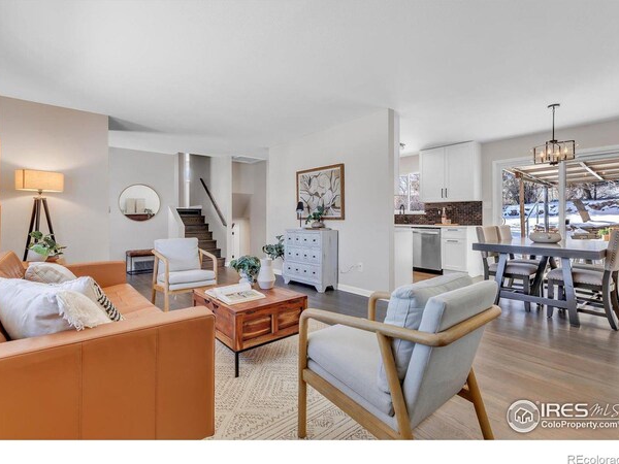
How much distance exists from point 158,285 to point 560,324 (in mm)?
4151

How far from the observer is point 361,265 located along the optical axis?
4.43 m

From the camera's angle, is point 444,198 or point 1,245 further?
point 444,198

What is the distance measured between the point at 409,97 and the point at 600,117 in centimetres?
281

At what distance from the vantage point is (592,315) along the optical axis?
10.2 ft

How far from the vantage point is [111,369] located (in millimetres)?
1081

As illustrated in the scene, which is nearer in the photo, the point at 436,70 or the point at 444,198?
the point at 436,70

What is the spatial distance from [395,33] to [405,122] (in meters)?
2.34

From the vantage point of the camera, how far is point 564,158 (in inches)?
149

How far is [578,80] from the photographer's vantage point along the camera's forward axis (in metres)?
3.19

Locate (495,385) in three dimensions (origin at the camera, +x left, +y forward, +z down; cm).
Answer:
(-117, 200, 97)

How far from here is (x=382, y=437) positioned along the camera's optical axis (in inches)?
45.5

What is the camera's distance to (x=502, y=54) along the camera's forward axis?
2668 mm

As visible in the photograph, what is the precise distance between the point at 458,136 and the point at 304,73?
11.3 ft

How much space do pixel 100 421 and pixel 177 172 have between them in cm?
741

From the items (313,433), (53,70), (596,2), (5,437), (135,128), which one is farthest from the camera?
(135,128)

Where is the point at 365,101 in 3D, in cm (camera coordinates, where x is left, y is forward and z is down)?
(-66, 373, -155)

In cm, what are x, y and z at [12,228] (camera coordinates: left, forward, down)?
(346, 359, -4)

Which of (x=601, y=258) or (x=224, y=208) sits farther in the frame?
(x=224, y=208)

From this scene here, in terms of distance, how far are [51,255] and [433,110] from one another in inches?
186

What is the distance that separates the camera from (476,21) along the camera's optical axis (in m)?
2.23

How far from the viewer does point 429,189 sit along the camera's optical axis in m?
6.18

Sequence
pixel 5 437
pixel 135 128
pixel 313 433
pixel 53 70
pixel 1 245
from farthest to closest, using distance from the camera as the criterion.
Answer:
pixel 135 128 > pixel 1 245 > pixel 53 70 > pixel 313 433 > pixel 5 437
